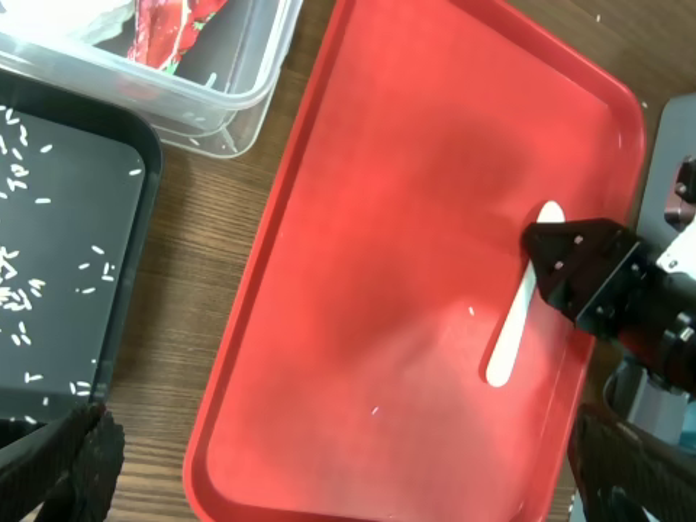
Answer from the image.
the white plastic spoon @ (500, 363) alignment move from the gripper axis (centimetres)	right by 12.1 and down by 16.2
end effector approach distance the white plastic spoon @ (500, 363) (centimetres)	22.7
